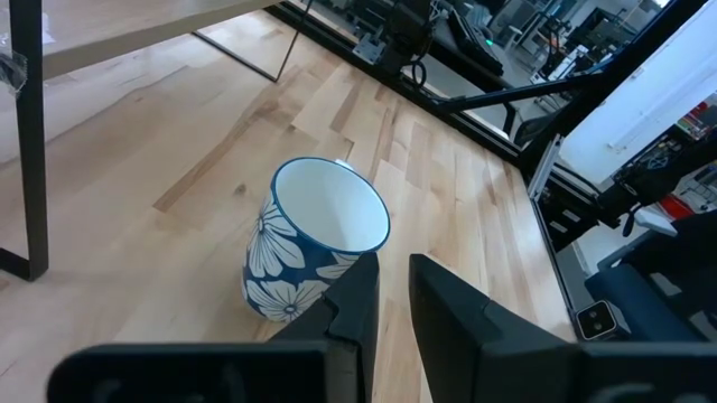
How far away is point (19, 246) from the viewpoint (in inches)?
8.21

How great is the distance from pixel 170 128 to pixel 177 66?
0.416 ft

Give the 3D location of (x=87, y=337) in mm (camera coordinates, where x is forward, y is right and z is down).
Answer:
(198, -151, 73)

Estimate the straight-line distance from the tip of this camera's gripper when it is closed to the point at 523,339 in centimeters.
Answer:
5.4

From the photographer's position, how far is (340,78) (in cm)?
64.6

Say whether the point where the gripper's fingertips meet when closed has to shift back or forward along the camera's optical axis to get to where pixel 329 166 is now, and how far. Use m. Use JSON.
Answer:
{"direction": "forward", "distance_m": 0.139}

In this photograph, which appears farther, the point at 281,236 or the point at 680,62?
the point at 680,62

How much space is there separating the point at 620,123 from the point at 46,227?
14.477ft

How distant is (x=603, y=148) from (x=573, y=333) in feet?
12.989

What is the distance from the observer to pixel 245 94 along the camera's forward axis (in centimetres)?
44.8

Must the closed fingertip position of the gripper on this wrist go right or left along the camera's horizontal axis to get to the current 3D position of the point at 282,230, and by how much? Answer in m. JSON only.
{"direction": "left", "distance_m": 0.057}

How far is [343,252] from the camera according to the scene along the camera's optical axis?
213 millimetres

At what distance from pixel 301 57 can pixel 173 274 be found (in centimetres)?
48.9

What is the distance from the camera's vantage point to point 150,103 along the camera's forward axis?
1.106 ft

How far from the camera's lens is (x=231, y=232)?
0.924ft

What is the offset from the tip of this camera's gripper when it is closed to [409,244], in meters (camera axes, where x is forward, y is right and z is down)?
(0.311, 0.045, 0.027)

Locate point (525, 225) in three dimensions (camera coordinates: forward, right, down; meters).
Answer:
(0.630, 0.286, 0.035)

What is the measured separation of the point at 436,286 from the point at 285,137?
0.373m

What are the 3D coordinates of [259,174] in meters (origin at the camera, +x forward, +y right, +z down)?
(0.351, -0.099, -0.030)

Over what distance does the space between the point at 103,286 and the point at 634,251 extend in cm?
231.1

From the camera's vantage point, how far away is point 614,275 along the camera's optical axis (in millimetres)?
1740

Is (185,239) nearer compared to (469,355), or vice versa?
(469,355)

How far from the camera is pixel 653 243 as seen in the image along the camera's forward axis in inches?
72.11

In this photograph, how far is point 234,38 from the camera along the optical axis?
0.554 metres

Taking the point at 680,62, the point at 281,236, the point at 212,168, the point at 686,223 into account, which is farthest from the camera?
the point at 680,62

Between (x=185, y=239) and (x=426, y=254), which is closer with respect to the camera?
(x=185, y=239)

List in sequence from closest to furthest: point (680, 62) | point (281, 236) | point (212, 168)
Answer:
1. point (281, 236)
2. point (212, 168)
3. point (680, 62)
